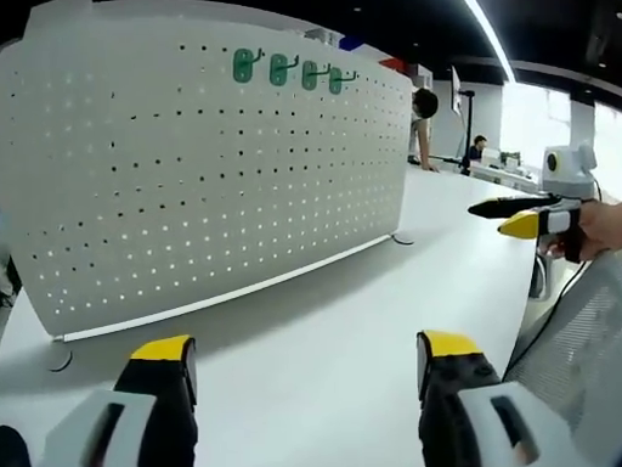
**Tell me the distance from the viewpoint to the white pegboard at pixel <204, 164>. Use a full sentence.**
The z-distance from the camera to the white pegboard at pixel <204, 164> is 27.3 centimeters.

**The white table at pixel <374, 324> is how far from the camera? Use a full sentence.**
From the lens, the white table at pixel <374, 324> is about 32.8 centimeters away.

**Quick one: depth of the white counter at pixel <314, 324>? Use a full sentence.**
From the viewpoint of this photo, the white counter at pixel <314, 324> is 32.7 centimeters away.

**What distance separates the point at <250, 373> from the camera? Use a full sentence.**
The distance from the camera to the point at <250, 373> is 24.4 centimeters.

